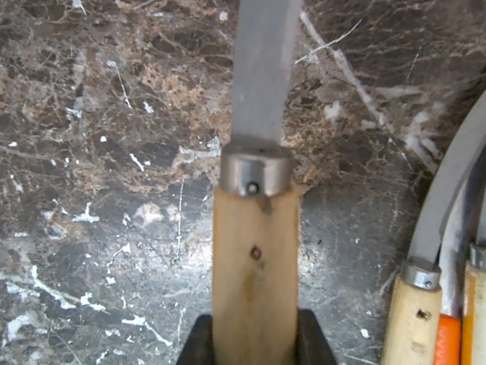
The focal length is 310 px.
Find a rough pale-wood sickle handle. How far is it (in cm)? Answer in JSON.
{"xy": [255, 222], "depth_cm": 6.5}
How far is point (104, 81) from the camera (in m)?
0.158
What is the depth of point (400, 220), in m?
0.156
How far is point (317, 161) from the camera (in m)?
0.155
